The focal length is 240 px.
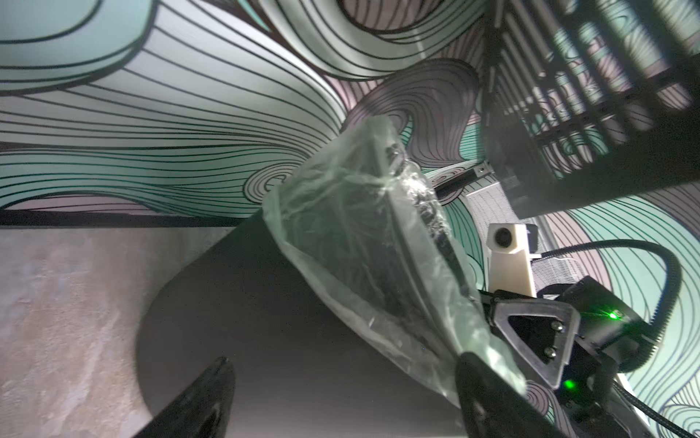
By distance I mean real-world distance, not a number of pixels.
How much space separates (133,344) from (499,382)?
0.272 metres

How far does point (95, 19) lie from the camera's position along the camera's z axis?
0.407ft

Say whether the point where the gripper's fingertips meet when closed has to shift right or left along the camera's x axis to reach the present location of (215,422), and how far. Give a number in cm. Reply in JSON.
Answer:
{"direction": "left", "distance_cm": 4.3}

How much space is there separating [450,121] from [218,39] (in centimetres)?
32.6

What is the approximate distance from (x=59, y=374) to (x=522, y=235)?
1.404 feet

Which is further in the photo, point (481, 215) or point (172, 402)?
point (481, 215)

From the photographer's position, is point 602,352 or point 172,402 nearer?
point 172,402

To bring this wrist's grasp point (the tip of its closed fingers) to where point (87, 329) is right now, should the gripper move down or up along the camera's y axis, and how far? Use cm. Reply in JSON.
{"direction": "down", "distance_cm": 2.7}

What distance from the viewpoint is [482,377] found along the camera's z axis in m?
0.080

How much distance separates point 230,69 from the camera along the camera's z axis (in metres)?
0.175

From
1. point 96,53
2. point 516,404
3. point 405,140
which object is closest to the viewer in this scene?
point 516,404

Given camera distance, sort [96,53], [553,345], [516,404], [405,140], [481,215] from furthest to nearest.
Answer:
[481,215] → [405,140] → [553,345] → [96,53] → [516,404]

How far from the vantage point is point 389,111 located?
0.296 meters

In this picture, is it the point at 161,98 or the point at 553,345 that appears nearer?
the point at 161,98

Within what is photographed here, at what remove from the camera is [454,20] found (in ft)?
0.684

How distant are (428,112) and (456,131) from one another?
11.7 cm

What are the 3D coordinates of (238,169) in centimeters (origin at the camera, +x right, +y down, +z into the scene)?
(-12.1, -5.7, 27.7)

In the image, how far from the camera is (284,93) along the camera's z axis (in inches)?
8.33

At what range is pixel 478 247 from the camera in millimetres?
661

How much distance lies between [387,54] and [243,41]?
0.120m

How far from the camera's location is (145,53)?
0.145m

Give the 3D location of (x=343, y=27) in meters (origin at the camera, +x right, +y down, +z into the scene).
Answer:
(-0.001, -0.134, 0.179)

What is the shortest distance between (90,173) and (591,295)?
50.5cm

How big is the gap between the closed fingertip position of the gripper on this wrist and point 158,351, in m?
0.190

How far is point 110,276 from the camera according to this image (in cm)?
21.6

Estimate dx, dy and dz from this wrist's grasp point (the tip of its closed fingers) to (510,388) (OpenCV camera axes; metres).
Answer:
(0.051, -0.003, -0.020)

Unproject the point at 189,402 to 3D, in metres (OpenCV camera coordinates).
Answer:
(-0.044, 0.047, 0.069)
